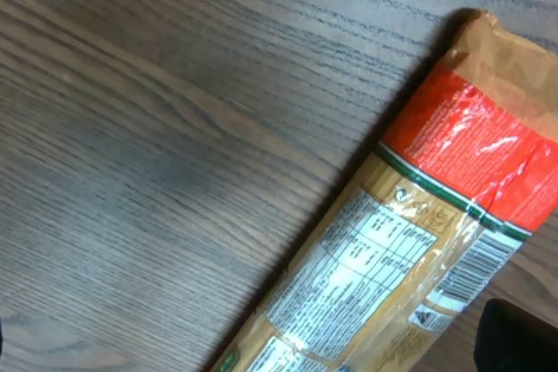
Q1. What's the camera's distance to the barcode at (489,253)?
A1. 7.9 inches

Q2. Next: overall length of the barcode at (489,253).
A2. 1.7 inches

